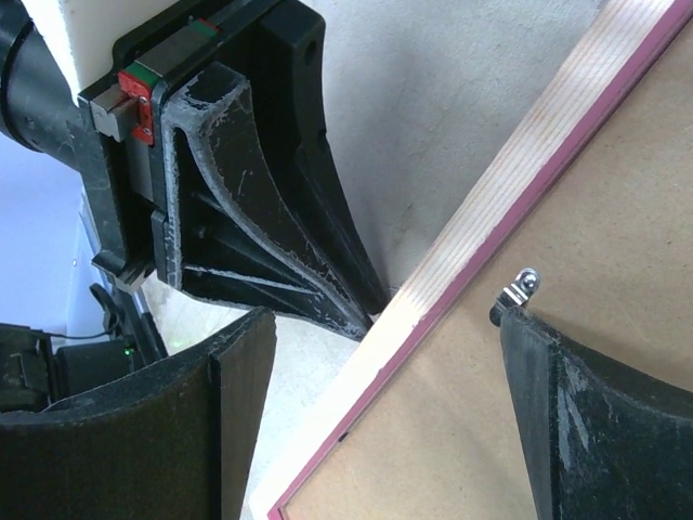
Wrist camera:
Of the pair pixel (312,423) and pixel (41,210), the one farther out is pixel (41,210).
For pixel (260,437) versus pixel (0,394), closer to the camera is pixel (260,437).
Pixel (619,92) is at a depth of 12.2 cm.
Pixel (494,172) lies at roughly 14.3 cm from the camera.
